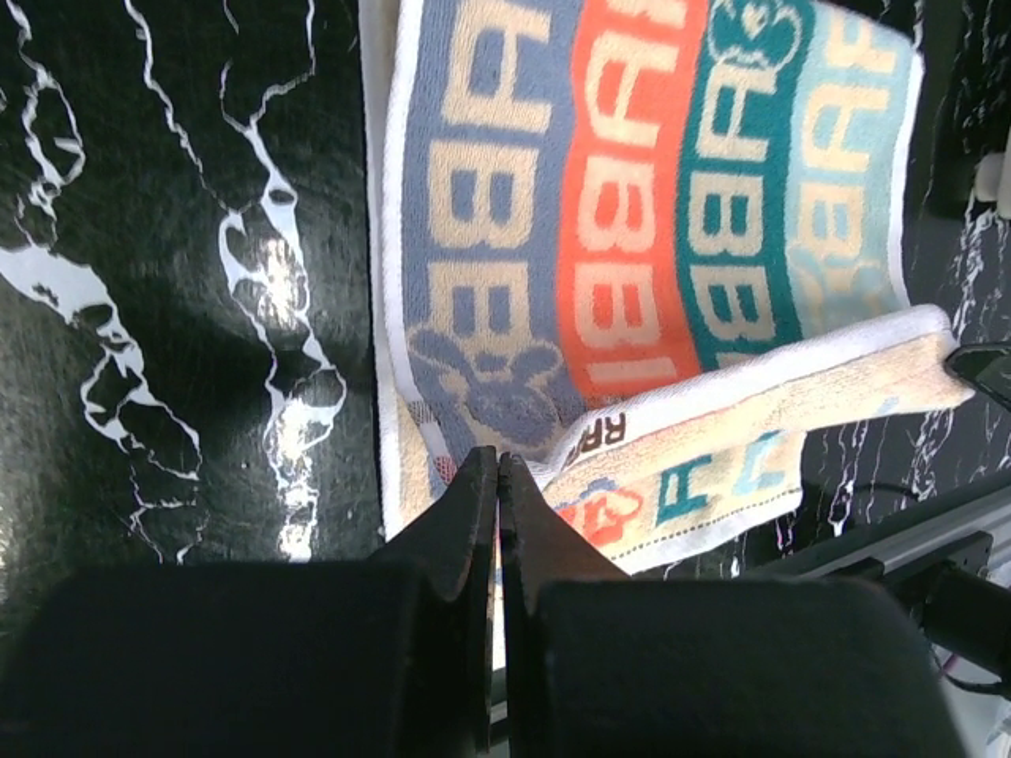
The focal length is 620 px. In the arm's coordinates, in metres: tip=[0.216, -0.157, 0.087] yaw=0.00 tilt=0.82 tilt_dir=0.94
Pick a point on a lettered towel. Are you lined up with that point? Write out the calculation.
Lettered towel: pixel (637, 264)
Going straight down, the gripper lands at: (378, 393)
Gap right in the picture ≈ 0.111 m
Gap up in the picture ≈ 0.044 m
Picture right, in the arm's axes = (cos(yaw), sin(yaw)) = (cos(0.00), sin(0.00)) = (1.000, 0.000)
Picture up, in the arm's axes = (-sin(yaw), cos(yaw)) = (0.000, 1.000)
Move = gap right * picture right + gap up * picture up = 0.111 * (1.000, 0.000) + 0.044 * (0.000, 1.000) = (0.111, 0.044) m
Goal = tip + move = (0.216, -0.157) + (0.111, 0.044) = (0.327, -0.113) m
Length of the move = sqrt(0.111^2 + 0.044^2) = 0.119 m
Lined up (within 0.02 m)? 0.119 >= 0.02, so no
